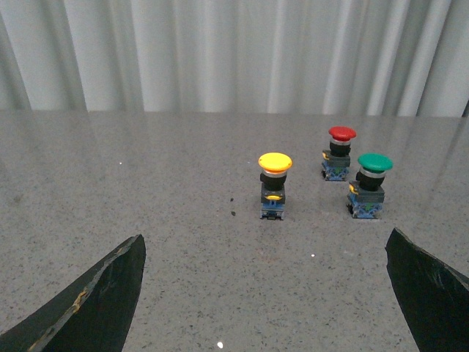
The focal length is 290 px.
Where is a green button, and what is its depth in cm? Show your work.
Location: (375, 163)
Opposite edges: (359, 163), (392, 163)
Apparent span = 392 − 359 = 33 px
True span ≈ 3.6 cm
Distance = focal length × true span / apparent span = 290 × 3.6 / 33 = 31.6 cm
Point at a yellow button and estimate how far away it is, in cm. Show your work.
Location: (271, 161)
Opposite edges: (259, 162), (292, 162)
Apparent span = 292 − 259 = 33 px
True span ≈ 3.7 cm
Distance = focal length × true span / apparent span = 290 × 3.7 / 33 = 32.5 cm
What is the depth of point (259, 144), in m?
0.566
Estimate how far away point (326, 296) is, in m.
0.260
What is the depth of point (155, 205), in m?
0.384
